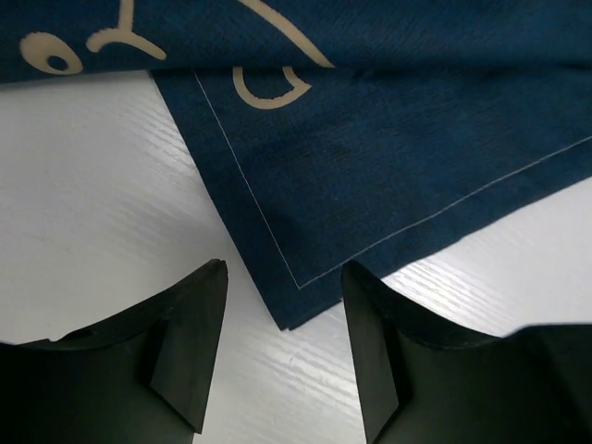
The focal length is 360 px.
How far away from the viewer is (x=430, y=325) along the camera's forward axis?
80 mm

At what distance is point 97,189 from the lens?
0.532 ft

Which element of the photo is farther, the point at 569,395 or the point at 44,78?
the point at 44,78

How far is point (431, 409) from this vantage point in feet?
0.194

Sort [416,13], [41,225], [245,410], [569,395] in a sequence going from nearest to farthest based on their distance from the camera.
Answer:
[569,395]
[416,13]
[41,225]
[245,410]

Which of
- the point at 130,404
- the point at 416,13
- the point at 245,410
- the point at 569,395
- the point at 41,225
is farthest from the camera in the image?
the point at 245,410

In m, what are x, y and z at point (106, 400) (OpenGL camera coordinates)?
(-0.032, -0.029, -0.059)

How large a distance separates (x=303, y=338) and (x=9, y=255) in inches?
5.56

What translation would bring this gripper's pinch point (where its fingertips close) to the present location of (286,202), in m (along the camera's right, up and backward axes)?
(0.000, 0.028, -0.023)

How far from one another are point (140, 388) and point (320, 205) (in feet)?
0.394

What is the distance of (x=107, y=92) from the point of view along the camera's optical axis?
0.158m

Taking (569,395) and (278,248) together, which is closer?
(569,395)

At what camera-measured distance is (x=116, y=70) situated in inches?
6.04

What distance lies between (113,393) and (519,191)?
19.9 cm

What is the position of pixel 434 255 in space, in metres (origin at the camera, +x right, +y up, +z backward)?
(0.070, -0.015, -0.187)

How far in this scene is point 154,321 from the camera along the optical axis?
85 millimetres

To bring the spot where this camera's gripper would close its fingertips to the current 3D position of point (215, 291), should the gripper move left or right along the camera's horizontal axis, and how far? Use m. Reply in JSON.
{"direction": "left", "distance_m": 0.024}

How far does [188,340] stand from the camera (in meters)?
0.100

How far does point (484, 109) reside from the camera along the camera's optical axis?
0.181 meters

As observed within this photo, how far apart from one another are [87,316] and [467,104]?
0.211 meters

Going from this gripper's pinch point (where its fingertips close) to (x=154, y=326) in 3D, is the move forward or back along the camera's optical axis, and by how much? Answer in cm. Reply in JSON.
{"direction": "back", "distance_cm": 6.8}

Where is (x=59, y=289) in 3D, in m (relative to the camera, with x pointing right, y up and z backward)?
(-0.110, -0.029, -0.165)

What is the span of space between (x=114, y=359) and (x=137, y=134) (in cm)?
12.6

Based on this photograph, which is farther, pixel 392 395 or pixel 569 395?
pixel 392 395

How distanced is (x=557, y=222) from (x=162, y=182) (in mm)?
205

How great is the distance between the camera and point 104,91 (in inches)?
6.21

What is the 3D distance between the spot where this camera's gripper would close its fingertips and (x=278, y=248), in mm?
27
